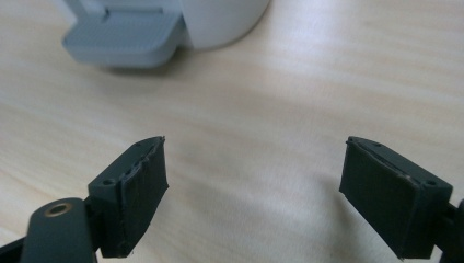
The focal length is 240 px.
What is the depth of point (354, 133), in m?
0.127
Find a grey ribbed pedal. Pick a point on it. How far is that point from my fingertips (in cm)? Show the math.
Where the fingertips would meet: at (250, 145), depth ≈ 11.2 cm
Grey ribbed pedal: at (129, 38), depth ≈ 13.0 cm
Ahead = object depth - fingertip depth = 13.0 - 11.2 = 1.8 cm
Right of the fingertips ≈ -6.5 cm
Down from the fingertips ≈ -5.7 cm
Total distance = sqrt(ahead^2 + right^2 + down^2) = sqrt(1.8^2 + (-6.5)^2 + (-5.7)^2) = 8.8 cm
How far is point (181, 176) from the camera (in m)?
0.124
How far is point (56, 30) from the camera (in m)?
0.202
